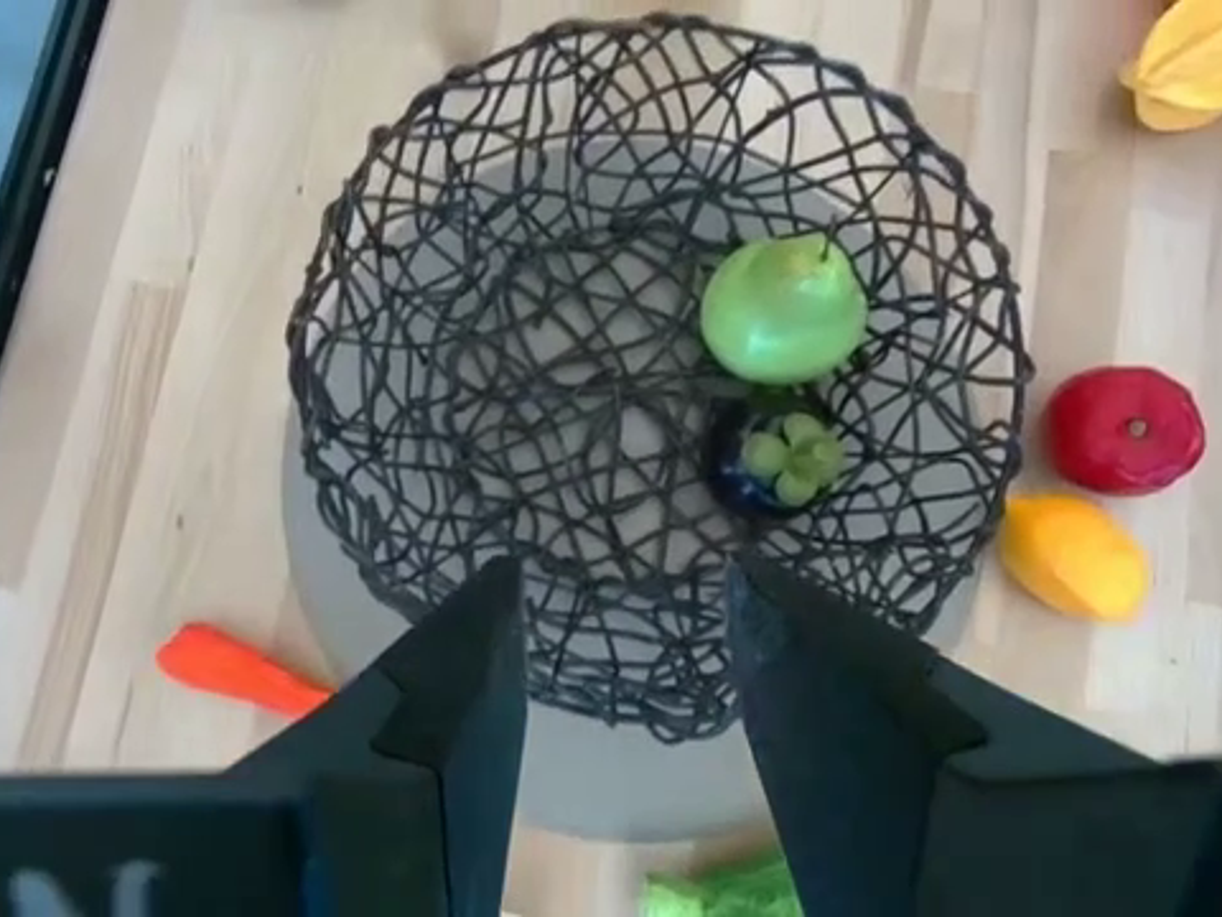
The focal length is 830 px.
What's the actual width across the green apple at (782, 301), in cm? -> I'd estimate 7.6 cm.
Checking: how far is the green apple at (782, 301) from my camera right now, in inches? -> About 14.7 in from the camera.
